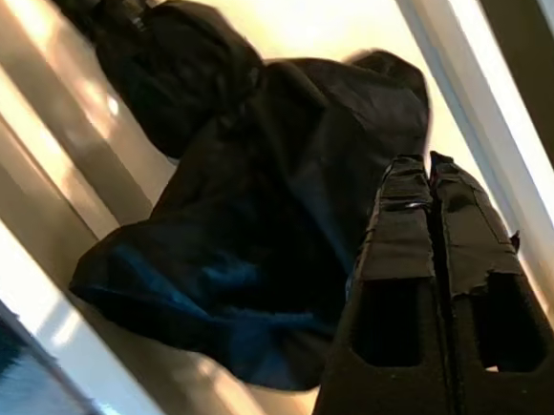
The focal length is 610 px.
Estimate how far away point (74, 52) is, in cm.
28.9
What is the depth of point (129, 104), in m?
0.280
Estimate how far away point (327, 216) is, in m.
0.224
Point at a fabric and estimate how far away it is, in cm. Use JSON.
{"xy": [216, 277], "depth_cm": 21.9}
